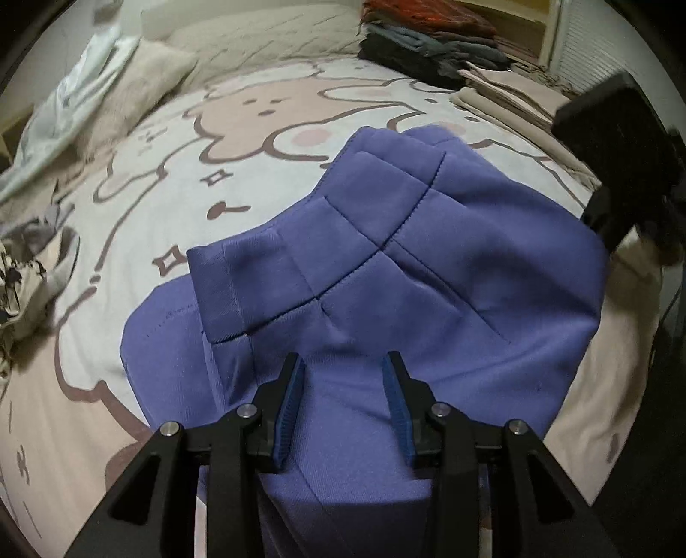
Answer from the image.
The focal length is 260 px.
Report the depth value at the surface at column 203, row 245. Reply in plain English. The depth is 0.168 meters.
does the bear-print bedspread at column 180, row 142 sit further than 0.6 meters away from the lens No.
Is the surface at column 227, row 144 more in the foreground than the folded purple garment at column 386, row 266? No.
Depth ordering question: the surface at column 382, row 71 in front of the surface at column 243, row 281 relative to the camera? No.
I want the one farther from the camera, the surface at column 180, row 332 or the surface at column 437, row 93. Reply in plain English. That's the surface at column 437, row 93.
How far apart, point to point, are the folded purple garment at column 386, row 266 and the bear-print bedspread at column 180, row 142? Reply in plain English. That's roughly 0.354 meters.
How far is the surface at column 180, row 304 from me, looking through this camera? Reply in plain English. Estimated at 0.119 meters.
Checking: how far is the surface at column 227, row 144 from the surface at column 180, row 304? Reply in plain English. Around 0.225 meters.
